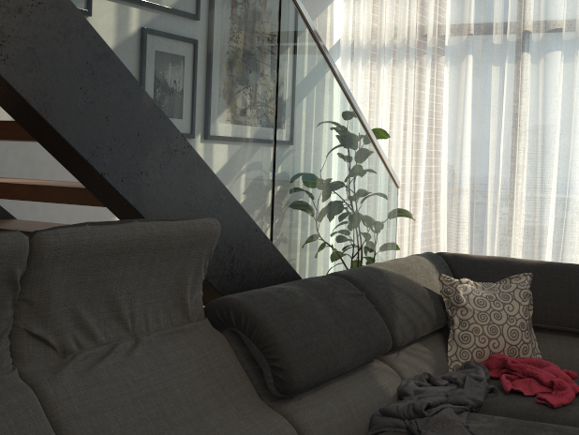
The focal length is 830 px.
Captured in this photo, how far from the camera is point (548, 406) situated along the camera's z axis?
8.43 feet

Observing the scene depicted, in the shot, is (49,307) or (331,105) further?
(331,105)

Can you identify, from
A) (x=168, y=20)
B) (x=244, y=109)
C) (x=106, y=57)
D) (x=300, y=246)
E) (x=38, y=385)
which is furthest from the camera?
(x=300, y=246)

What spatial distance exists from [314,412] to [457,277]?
1.37 meters

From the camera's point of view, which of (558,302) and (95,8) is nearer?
(95,8)

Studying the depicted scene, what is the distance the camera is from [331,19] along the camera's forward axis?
545 centimetres

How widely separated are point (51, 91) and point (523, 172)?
3525mm

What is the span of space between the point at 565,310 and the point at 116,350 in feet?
6.17

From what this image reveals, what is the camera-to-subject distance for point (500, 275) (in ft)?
11.0

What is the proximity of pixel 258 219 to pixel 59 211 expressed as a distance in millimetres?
1188

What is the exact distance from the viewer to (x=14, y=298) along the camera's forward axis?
1.72 m

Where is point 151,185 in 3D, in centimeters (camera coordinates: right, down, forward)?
(-36, -9, 222)

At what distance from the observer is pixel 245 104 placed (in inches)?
104

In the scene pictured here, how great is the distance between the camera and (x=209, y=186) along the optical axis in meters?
2.44

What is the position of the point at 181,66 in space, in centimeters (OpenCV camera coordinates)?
(-31, -43, 236)

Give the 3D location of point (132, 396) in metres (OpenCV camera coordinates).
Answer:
(-0.34, 0.39, 1.88)

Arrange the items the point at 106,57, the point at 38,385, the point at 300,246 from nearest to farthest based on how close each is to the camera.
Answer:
the point at 38,385 < the point at 106,57 < the point at 300,246

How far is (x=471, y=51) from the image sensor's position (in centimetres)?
509

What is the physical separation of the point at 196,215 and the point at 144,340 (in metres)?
0.48

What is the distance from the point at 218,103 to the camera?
2.52 meters

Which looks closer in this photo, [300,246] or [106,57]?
[106,57]

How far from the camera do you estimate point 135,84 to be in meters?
2.14

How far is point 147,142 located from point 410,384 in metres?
1.13
